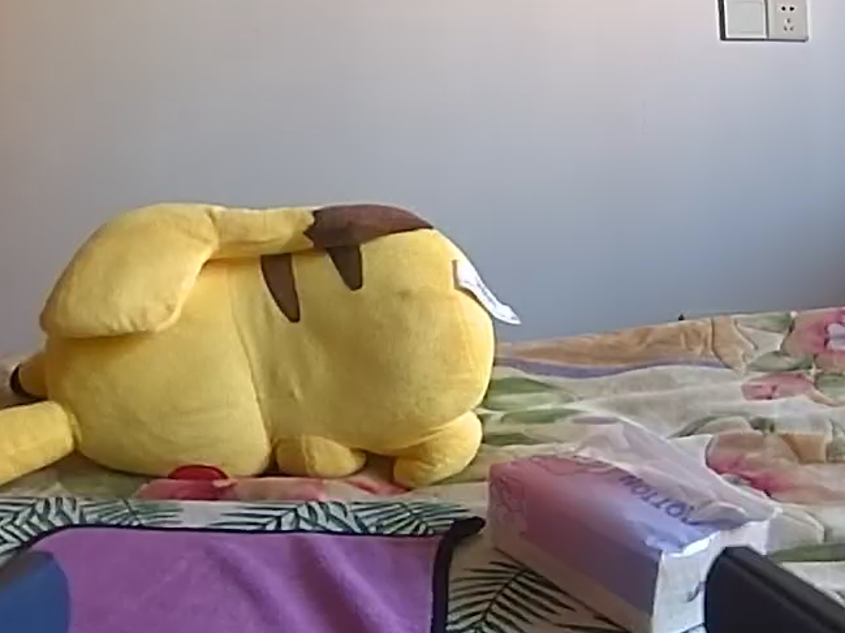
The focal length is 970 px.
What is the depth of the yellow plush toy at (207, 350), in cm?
80.5
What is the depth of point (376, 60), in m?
1.722
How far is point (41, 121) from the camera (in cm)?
182.0
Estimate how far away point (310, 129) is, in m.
1.767
